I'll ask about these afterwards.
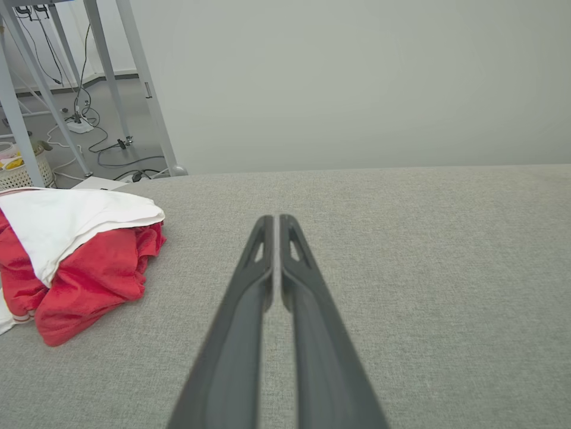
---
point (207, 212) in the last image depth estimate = 37.7 centimetres.
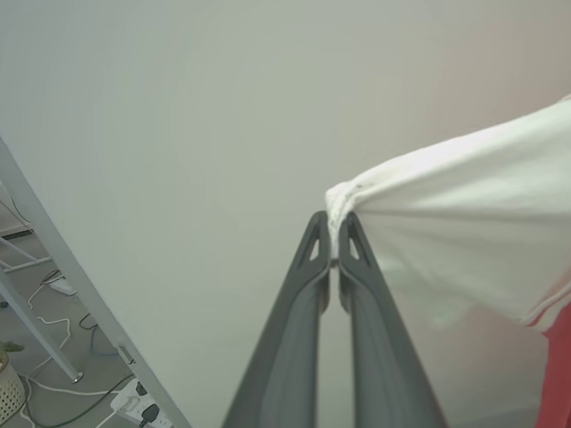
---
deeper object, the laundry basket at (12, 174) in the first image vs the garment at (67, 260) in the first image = The laundry basket.
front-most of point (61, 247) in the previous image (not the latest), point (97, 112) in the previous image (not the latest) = Point (61, 247) in the previous image (not the latest).
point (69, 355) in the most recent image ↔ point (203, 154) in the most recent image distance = 123.5 centimetres.
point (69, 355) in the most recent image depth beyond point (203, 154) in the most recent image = 88.0 centimetres.
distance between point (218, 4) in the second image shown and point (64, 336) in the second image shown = 144.1 centimetres.
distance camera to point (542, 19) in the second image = 19.6 centimetres.
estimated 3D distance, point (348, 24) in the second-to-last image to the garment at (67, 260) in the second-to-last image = 56.2 centimetres.
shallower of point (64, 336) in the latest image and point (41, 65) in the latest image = Point (41, 65) in the latest image.
